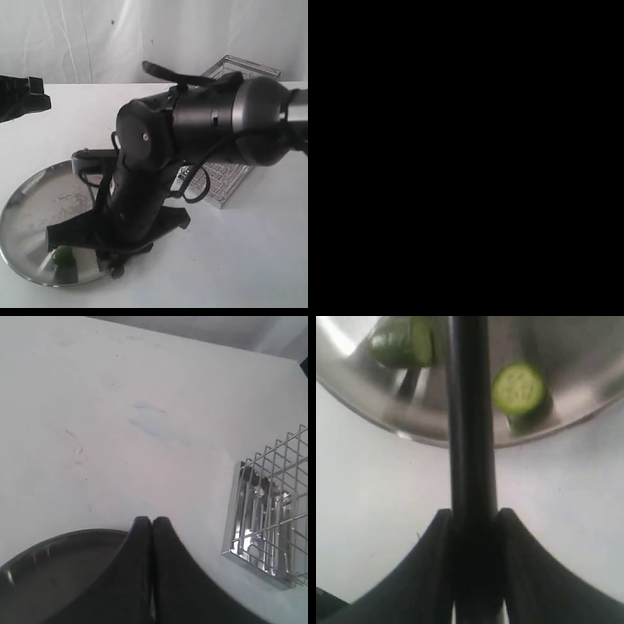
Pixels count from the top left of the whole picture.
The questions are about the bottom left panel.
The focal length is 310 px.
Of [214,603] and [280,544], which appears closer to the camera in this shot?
[214,603]

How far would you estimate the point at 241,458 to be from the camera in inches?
20.26

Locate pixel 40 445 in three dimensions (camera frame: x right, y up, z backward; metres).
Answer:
(-0.126, 0.027, -0.347)

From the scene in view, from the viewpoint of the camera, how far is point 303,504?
0.524 metres

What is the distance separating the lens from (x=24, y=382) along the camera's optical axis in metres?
0.384

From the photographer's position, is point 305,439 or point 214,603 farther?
point 305,439

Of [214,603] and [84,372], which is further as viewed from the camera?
[84,372]

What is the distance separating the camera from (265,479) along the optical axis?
0.510m

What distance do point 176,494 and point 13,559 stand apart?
20.6 cm

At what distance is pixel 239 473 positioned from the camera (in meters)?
0.474

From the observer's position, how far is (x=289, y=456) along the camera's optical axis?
1.907 feet

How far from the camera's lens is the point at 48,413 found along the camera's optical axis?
0.376 m

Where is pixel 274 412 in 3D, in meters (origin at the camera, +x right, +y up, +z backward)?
(0.245, 0.117, -0.648)

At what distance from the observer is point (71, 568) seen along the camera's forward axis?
11.73 inches

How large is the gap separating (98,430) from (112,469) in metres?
0.057

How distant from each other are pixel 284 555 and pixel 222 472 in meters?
0.138

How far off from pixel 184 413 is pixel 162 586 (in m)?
0.448
